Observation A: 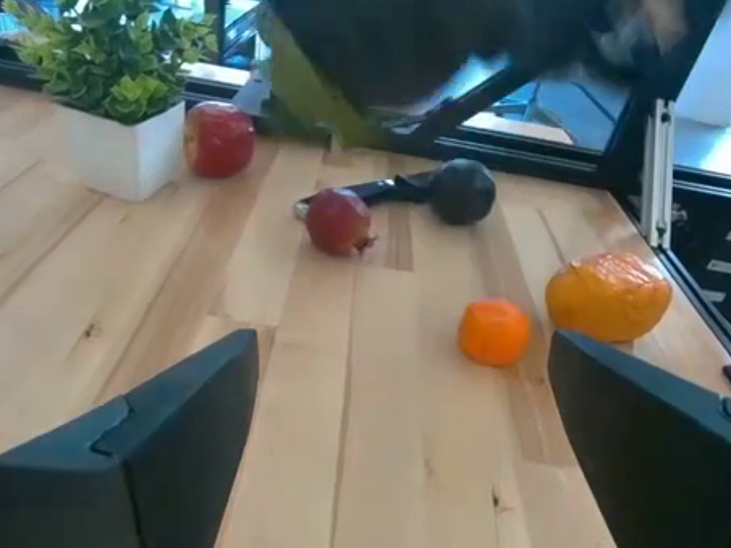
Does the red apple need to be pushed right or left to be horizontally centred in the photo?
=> right
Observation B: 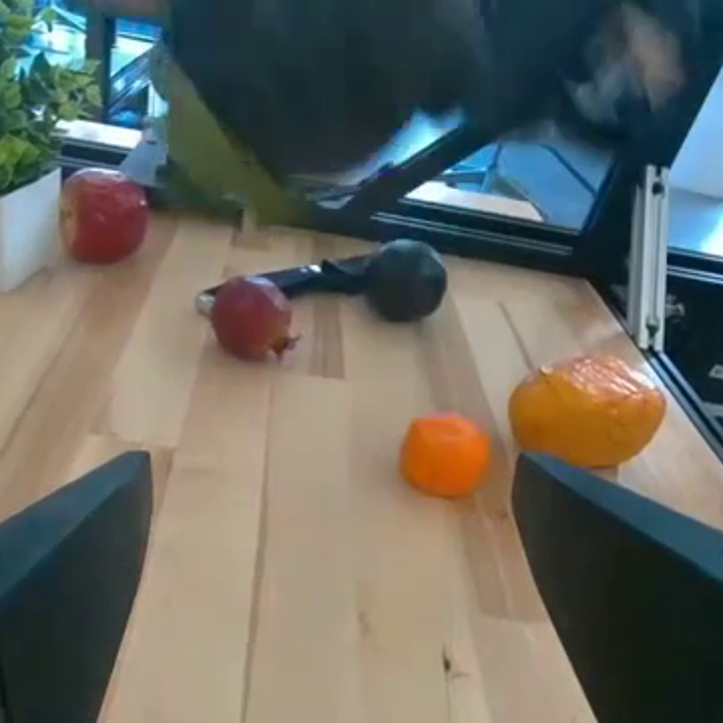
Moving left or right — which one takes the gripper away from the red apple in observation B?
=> right
